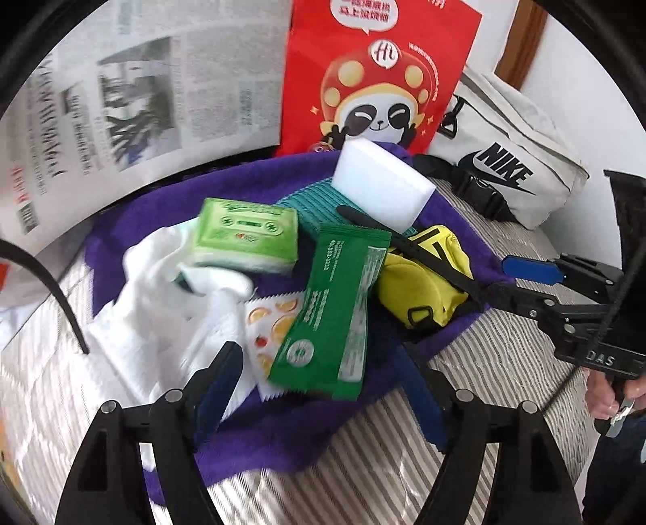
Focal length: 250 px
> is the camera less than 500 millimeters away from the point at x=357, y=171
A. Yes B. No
A
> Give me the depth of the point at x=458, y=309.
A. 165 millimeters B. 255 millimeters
A
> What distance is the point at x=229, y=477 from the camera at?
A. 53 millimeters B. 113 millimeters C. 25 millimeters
B
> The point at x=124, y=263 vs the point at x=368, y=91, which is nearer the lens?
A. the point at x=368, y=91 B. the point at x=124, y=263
B
